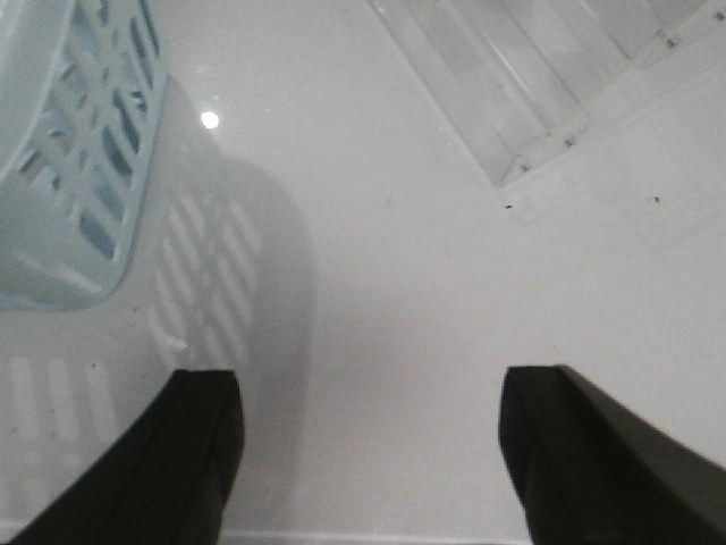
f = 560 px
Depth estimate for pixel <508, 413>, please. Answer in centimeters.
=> 10.7
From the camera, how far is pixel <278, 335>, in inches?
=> 12.0
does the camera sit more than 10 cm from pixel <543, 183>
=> yes
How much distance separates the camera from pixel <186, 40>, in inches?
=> 14.2
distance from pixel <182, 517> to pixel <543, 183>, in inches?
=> 12.1
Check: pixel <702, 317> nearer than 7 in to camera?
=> no
